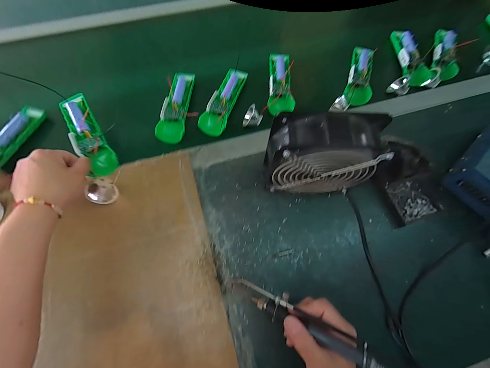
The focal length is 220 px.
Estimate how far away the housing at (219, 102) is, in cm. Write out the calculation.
Endpoints: (236, 69), (207, 135)
Physical size ≈ 14.5 cm
Apparent size = √((236 - 207)² + (135 - 69)²) = 72 px
Distance from the camera = focal length · physical size / apparent size = 220 · 14.5 / 72 = 44.3 cm
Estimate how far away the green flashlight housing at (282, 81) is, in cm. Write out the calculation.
Endpoints: (279, 54), (276, 115)
Physical size ≈ 12.6 cm
Apparent size = √((279 - 276)² + (115 - 54)²) = 61 px
Distance from the camera = focal length · physical size / apparent size = 220 · 12.6 / 61 = 45.4 cm
